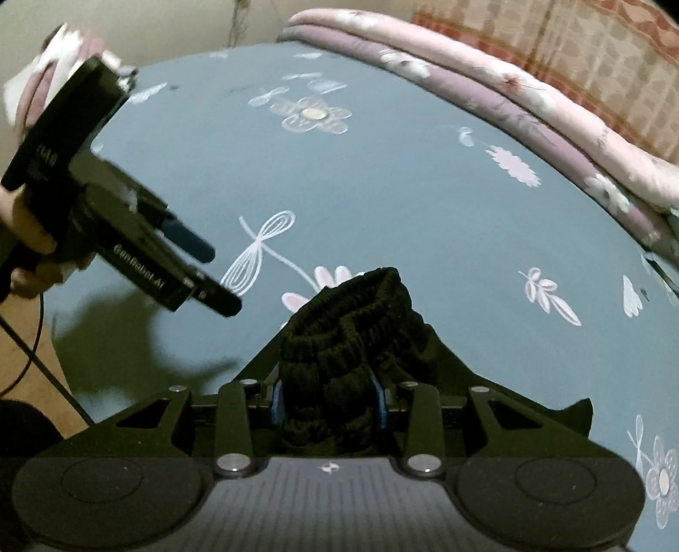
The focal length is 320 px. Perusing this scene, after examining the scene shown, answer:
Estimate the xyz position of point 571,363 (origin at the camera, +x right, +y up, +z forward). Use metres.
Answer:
(0.314, -0.112, 0.342)

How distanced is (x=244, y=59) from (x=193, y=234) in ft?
3.086

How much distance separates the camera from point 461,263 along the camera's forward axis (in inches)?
16.25

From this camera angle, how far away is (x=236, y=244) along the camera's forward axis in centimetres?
36.2

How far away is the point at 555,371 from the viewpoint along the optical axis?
33.0cm

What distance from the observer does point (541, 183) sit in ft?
2.150

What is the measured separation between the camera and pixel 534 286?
1.364ft

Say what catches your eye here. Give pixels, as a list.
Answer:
- cable (31, 355)

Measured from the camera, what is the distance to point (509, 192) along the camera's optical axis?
57.3 centimetres

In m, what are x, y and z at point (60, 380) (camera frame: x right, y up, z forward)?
(-0.277, -0.099, 0.219)

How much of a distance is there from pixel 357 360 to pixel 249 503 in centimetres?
7.4

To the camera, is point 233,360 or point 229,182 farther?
point 229,182

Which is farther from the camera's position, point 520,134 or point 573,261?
point 520,134

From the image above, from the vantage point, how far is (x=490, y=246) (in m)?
0.448

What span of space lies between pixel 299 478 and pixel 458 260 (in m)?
0.403

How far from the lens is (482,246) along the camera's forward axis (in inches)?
17.48

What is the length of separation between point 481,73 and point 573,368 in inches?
35.59

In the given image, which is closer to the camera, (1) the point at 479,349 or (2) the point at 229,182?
(1) the point at 479,349
